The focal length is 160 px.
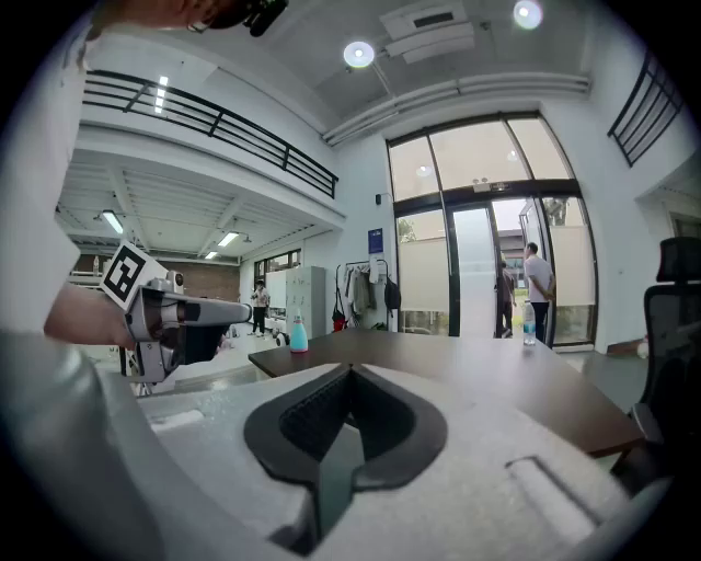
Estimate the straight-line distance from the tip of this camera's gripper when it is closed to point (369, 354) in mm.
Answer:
649

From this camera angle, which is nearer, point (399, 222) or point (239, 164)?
point (239, 164)

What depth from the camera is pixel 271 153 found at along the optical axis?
6.795 ft

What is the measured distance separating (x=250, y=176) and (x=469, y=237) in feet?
10.686

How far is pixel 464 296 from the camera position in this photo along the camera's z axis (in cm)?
232.9

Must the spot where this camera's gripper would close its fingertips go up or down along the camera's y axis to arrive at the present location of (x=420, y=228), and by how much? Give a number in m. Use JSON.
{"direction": "up", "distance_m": 1.026}

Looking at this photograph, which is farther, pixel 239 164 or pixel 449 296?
pixel 449 296

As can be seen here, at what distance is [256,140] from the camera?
1870 millimetres

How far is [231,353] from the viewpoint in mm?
2883

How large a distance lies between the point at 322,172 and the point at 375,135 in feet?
4.773

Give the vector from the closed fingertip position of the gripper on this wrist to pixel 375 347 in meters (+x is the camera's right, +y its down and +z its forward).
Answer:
(0.116, 0.263, 0.672)

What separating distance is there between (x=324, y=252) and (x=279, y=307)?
2.467m

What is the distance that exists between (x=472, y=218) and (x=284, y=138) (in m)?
3.535

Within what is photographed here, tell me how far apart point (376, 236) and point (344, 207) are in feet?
3.183

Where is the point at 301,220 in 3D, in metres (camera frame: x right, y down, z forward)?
(-1.117, -1.369, 3.436)

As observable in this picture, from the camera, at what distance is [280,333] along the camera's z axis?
3.390 m

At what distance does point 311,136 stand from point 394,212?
2530 millimetres

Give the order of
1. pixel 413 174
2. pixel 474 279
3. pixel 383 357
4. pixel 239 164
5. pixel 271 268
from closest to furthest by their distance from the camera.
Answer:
pixel 383 357, pixel 239 164, pixel 474 279, pixel 413 174, pixel 271 268

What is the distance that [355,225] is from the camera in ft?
10.320

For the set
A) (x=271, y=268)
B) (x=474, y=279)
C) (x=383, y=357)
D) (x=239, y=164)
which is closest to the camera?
(x=383, y=357)

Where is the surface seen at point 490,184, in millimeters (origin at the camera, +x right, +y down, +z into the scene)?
(2181, -1568, 1966)

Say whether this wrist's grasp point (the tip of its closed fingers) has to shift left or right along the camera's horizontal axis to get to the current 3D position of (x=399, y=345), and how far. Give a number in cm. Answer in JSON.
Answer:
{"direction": "right", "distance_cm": 24.1}

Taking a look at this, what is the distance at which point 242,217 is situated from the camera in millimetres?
2863

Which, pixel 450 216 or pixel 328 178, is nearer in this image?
pixel 450 216

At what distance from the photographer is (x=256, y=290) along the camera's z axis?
4.214m

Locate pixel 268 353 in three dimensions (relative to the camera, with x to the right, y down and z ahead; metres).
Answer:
(-0.371, 0.311, 0.661)

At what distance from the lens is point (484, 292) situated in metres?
2.159
